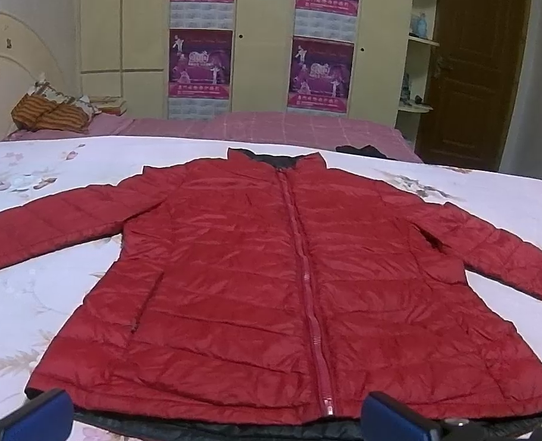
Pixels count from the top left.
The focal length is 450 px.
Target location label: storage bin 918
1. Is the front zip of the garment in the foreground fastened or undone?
It is fastened.
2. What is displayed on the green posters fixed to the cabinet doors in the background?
The posters are purple-pink, not green; they show figures and writing.
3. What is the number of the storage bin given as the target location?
918
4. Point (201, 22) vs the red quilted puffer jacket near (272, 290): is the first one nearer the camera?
nope
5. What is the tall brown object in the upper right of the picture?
A door.
